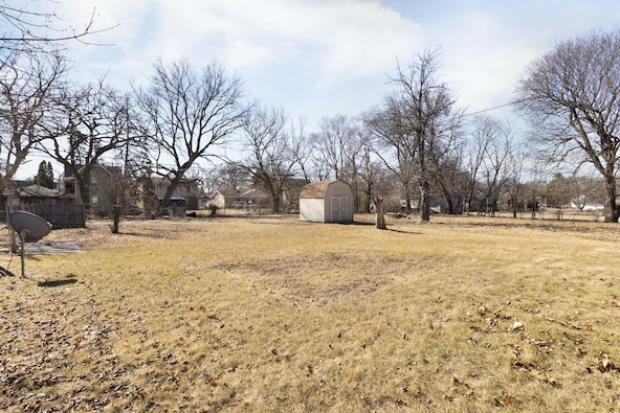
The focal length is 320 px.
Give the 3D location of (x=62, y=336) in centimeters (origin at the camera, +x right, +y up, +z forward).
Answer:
(-326, -171, 433)

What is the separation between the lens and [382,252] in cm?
1023

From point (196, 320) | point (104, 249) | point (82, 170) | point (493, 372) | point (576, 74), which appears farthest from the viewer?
point (82, 170)

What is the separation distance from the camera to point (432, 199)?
51.9m

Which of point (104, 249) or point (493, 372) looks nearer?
point (493, 372)

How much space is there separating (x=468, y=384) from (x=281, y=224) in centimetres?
2011

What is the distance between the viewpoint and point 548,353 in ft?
11.5

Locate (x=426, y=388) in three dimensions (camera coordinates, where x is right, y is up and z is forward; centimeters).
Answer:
(111, -173, 300)

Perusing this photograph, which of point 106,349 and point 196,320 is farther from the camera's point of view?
point 196,320

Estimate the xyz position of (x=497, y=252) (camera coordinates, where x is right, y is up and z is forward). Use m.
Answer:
(5.62, -1.38, 9.50)

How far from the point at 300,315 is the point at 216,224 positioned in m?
19.4

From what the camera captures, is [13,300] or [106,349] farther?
[13,300]

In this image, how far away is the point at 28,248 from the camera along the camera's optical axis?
1137 centimetres

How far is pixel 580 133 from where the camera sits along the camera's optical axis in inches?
792

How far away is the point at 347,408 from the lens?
2.79 meters

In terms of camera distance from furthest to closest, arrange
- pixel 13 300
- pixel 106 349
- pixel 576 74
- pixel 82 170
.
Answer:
pixel 82 170 → pixel 576 74 → pixel 13 300 → pixel 106 349

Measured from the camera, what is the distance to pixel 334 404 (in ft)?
9.34

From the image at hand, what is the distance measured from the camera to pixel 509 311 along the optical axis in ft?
15.5

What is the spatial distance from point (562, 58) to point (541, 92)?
2.09m

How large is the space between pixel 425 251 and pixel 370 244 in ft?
8.47

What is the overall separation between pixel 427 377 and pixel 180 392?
7.86 feet

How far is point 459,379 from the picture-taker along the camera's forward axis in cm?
312

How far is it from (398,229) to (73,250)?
14655 mm
